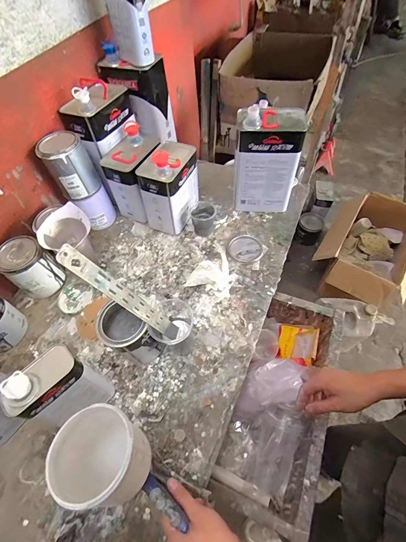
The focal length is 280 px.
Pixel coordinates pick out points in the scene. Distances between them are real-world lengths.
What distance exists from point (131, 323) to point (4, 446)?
33.7 cm

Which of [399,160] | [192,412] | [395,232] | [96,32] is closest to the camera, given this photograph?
[192,412]

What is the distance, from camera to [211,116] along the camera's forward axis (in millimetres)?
1194

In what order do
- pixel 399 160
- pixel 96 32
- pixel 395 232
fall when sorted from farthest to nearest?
1. pixel 399 160
2. pixel 395 232
3. pixel 96 32

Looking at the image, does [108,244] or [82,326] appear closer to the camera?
[82,326]

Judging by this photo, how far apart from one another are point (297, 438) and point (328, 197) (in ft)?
4.620

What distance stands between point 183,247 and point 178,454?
49.4 centimetres

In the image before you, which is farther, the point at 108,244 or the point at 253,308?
the point at 108,244

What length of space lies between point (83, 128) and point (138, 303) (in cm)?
50.6

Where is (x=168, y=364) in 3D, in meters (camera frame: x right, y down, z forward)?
(-0.075, 0.203, 0.612)

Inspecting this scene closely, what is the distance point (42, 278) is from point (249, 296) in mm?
505

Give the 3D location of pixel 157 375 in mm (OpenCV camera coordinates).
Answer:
(-98, 223, 602)

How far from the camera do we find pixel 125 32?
707mm

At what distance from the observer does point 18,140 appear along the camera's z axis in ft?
2.123

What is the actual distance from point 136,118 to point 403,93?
237.6 cm

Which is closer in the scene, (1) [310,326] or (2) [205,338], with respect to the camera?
(2) [205,338]

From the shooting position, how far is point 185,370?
603mm

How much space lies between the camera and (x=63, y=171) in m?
0.684

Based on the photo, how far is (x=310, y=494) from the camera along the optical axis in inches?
20.86

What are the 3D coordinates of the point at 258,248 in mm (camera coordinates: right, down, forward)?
(154, -62, 779)

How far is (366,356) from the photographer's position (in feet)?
4.598

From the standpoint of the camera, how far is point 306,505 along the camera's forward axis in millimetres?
521

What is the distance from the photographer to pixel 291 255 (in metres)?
1.734
